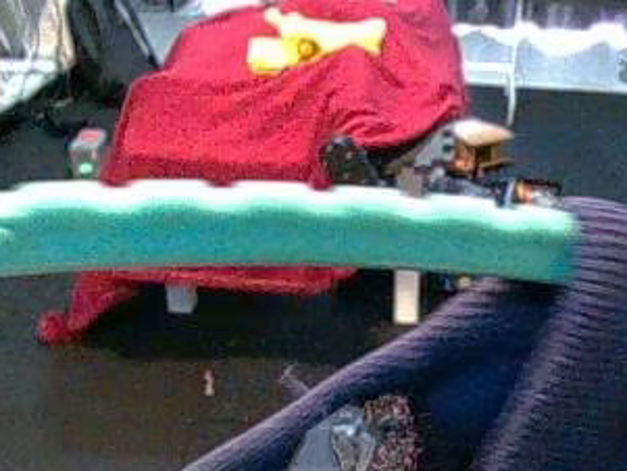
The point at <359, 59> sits 1285 mm from the camera.
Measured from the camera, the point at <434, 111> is 1282 mm away.
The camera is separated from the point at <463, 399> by 101 mm.
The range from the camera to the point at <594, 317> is 96 mm.
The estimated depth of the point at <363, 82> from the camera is 1255 mm.
